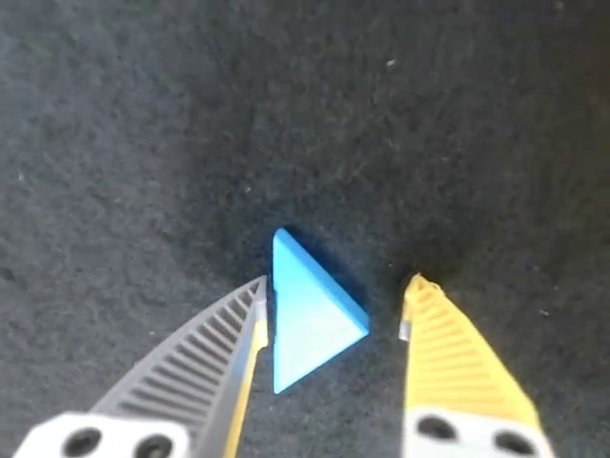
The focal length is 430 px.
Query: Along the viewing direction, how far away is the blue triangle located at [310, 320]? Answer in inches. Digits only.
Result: 4
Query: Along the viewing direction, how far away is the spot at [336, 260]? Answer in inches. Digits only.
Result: 4
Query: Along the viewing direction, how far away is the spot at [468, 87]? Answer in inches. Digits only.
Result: 4
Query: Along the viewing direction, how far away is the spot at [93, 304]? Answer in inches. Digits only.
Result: 5
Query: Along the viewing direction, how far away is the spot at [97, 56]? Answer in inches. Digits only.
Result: 4
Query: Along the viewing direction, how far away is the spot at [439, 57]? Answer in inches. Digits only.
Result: 4
